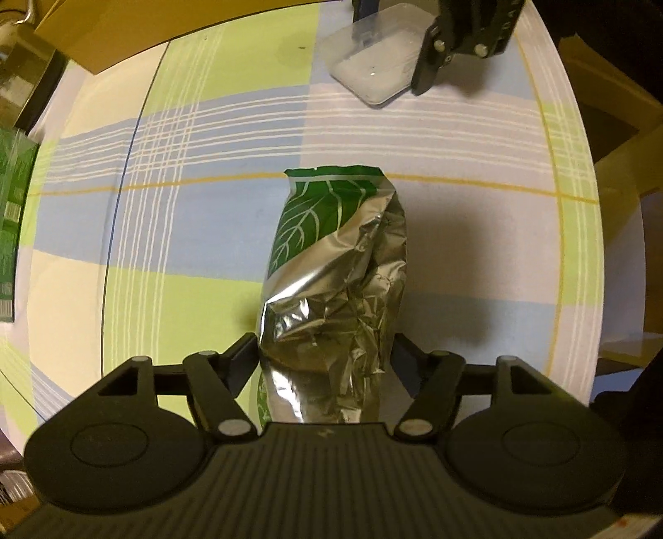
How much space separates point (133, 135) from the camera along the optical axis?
249mm

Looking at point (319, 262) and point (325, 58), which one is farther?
point (325, 58)

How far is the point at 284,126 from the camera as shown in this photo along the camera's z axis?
215 mm

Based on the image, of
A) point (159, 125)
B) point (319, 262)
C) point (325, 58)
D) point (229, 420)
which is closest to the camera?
point (229, 420)

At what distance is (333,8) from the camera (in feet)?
0.714

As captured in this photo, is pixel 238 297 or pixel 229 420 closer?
pixel 229 420

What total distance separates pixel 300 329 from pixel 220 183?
155 mm

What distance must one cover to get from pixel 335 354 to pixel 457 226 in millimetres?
121

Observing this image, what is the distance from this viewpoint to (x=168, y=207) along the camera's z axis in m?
0.227

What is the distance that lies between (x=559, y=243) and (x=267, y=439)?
203mm

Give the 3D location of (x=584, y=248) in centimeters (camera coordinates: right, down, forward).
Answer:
(17.3, -1.1, 15.5)

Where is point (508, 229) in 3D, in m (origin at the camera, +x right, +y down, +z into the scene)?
(0.117, -0.023, 0.174)

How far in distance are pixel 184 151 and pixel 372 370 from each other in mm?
229

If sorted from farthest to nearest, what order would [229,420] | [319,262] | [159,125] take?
[159,125]
[319,262]
[229,420]

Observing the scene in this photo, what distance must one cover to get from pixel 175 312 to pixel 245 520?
0.205 m

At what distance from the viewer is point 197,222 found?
0.720ft

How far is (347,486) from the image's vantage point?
0.043 m

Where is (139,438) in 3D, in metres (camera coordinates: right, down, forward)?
(-0.039, 0.036, 0.049)

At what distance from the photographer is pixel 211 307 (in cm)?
20.6

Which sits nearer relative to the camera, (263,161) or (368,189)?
(368,189)

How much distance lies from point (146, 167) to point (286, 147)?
0.139 meters

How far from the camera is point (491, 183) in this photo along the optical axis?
7.02 inches

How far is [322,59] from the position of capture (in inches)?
8.45
